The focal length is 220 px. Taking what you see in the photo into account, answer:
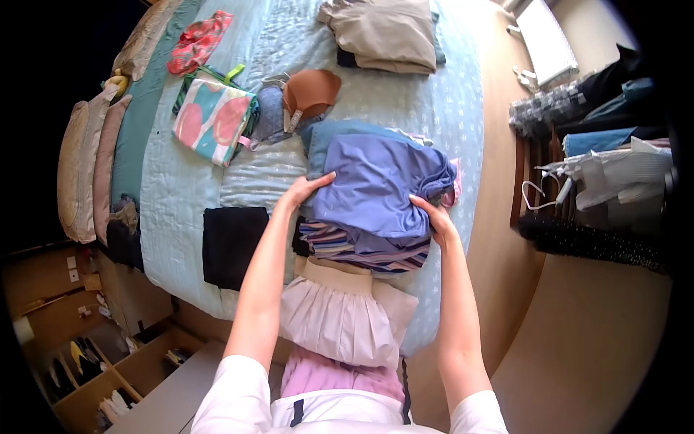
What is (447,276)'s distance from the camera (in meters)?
0.371

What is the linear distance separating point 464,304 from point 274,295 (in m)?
0.314

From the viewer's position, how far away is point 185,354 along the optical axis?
119.3 cm

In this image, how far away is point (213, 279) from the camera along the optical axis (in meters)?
0.585

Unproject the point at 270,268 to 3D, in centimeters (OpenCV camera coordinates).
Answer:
(-10.8, 7.4, 34.6)

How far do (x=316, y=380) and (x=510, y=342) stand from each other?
4.733ft

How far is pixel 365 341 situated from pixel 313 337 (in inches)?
5.15

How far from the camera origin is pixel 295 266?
549 millimetres

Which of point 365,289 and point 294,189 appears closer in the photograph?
point 294,189

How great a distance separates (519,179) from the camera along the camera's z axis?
101.6cm

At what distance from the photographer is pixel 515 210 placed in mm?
1030

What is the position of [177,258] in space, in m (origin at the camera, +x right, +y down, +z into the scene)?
(-0.565, 0.127, 0.634)

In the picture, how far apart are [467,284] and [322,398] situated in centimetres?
43.1

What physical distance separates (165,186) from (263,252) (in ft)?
1.845

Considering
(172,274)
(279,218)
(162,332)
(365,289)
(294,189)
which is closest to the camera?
(279,218)

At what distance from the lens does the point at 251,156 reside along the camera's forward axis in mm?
566

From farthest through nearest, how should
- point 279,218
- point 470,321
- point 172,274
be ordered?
point 172,274
point 279,218
point 470,321

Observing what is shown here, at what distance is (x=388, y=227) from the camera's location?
1.379 feet

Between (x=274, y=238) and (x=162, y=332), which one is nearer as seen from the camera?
(x=274, y=238)

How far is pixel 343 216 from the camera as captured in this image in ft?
1.365

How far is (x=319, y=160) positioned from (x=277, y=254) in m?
0.223

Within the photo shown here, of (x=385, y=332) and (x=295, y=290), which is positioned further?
(x=295, y=290)

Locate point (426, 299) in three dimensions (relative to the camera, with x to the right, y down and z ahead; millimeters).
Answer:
(234, 202, 535)
